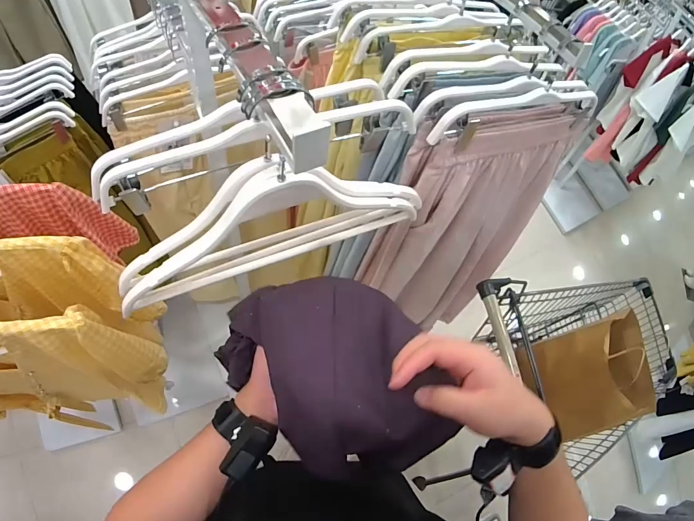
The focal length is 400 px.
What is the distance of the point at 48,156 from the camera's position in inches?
23.78

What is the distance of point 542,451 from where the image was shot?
12.41 inches

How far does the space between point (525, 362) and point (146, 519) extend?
2.596 ft

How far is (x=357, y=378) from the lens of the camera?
337 millimetres

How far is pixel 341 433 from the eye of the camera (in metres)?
0.323

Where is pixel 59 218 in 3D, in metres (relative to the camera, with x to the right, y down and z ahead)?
(-0.413, -0.064, 0.464)

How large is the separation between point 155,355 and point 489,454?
1.478 ft

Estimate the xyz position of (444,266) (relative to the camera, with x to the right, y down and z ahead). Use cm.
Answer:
(20.8, 1.3, 83.0)

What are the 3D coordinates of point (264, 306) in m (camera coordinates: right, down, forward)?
(-0.079, 0.044, 0.371)

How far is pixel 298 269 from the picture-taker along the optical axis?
1178mm

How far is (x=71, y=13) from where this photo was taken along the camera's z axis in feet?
4.073

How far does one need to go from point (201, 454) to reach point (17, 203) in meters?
0.417

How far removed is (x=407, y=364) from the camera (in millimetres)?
299

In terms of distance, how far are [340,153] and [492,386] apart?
1.889 feet

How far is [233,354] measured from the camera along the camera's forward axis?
0.398 m

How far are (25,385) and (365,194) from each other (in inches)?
22.28

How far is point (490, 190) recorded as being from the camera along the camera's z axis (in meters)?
0.621

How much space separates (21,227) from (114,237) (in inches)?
6.80
